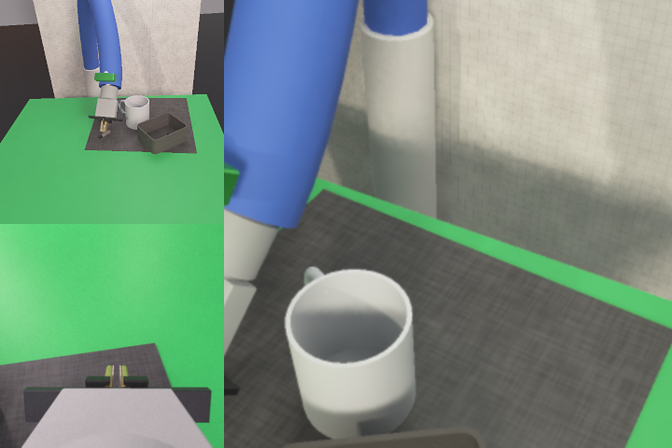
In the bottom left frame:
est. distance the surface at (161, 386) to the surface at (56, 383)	108 mm
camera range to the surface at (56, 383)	190 mm
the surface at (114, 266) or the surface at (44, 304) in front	The surface at (44, 304)
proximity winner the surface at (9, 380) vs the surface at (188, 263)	The surface at (9, 380)
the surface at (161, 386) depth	183 mm
